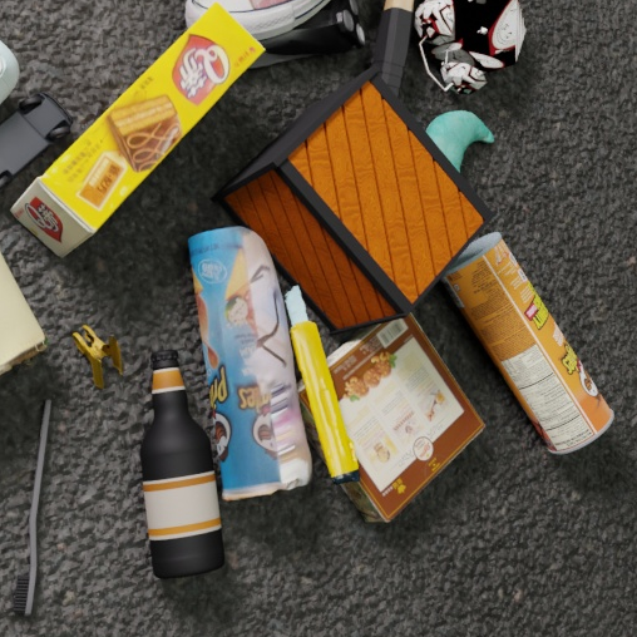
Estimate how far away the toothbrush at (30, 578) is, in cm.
91.7
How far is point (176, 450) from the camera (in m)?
0.925
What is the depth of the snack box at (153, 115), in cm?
97.4
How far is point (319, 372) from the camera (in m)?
1.002
